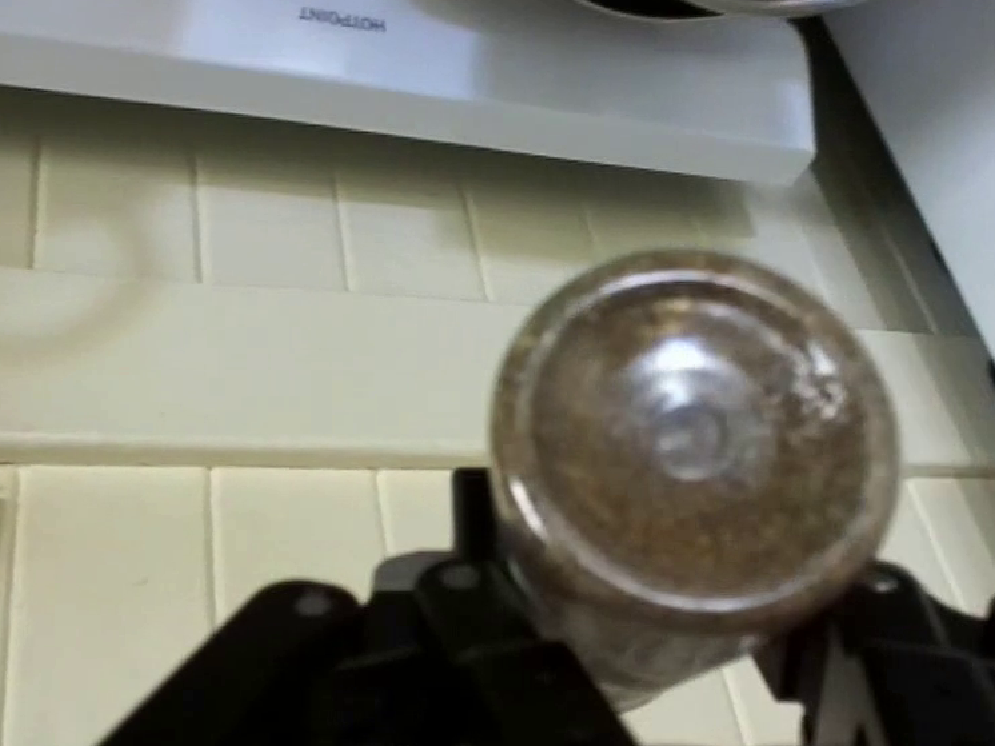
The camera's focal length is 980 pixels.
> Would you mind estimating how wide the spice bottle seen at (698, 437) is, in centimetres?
5.0 centimetres wide.
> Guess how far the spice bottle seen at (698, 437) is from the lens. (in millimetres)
That's 115 millimetres.
